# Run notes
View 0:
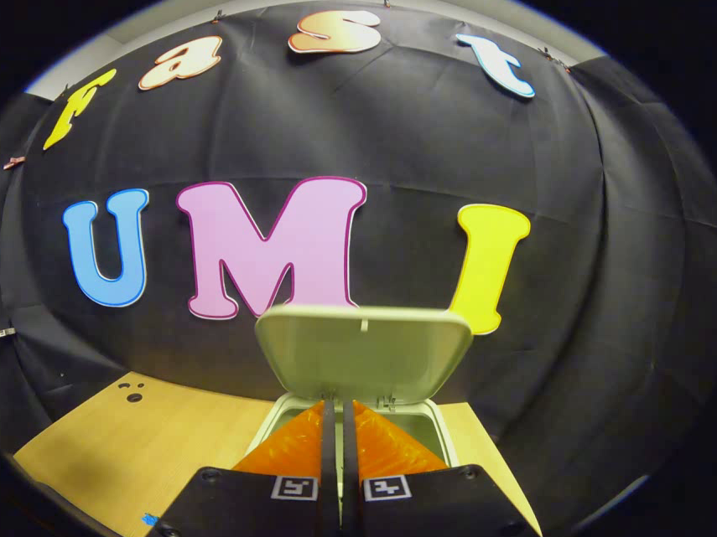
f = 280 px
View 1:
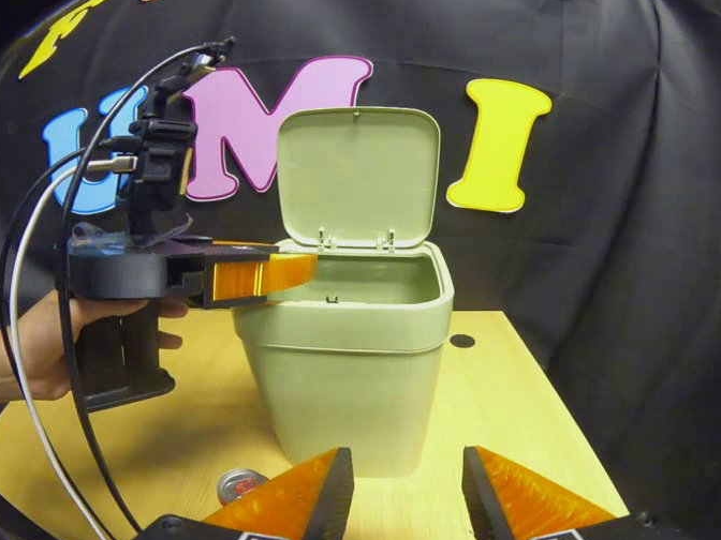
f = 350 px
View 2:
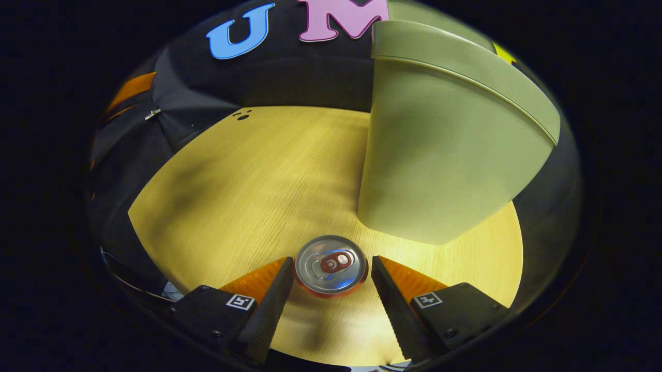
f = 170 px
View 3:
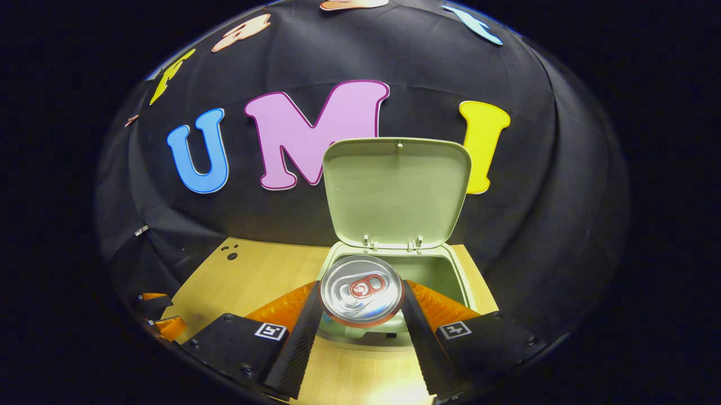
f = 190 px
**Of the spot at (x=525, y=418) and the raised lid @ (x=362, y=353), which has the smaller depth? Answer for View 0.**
Pretty sure it's the raised lid @ (x=362, y=353).

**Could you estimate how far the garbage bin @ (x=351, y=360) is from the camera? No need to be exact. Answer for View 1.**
280 millimetres from the camera.

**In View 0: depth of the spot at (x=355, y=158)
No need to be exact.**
Its depth is about 422 millimetres.

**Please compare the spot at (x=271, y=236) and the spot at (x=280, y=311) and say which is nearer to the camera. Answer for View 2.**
The nearer one is the spot at (x=280, y=311).

